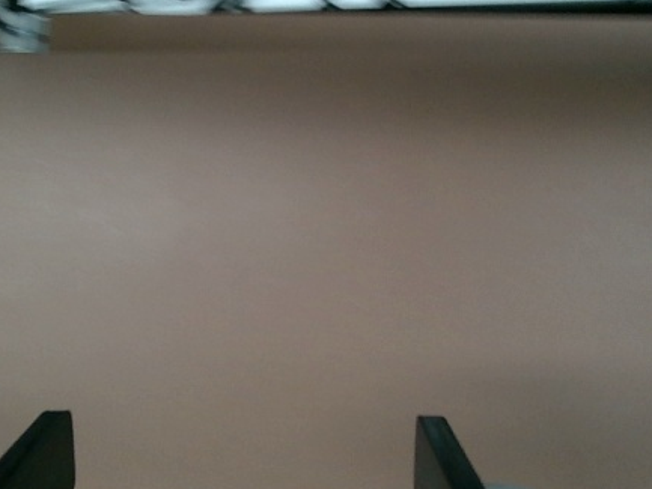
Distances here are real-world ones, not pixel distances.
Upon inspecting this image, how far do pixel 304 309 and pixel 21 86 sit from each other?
375 millimetres

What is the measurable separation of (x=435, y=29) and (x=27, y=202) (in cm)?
44.8

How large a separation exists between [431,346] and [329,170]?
0.193 m

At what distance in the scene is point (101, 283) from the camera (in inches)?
22.41

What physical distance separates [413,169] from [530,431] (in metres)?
0.264

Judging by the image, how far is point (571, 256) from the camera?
557mm

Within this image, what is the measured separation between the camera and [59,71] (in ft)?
1.904

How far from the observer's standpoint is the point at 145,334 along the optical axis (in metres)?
0.565

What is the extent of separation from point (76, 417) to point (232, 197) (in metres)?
0.265

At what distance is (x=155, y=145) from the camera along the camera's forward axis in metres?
0.574

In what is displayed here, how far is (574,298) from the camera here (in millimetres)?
555

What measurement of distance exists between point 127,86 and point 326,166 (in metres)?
0.221

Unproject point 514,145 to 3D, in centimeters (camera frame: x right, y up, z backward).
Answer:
(17.9, 9.6, -56.4)

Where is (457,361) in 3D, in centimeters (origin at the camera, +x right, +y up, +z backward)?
(12.1, -10.8, -55.5)

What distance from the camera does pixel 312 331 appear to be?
56.0 cm

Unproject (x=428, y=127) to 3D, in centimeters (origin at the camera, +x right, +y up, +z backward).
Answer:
(9.9, 11.4, -56.7)

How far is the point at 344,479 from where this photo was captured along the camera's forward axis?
1.816 feet

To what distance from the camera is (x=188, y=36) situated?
22.75 inches
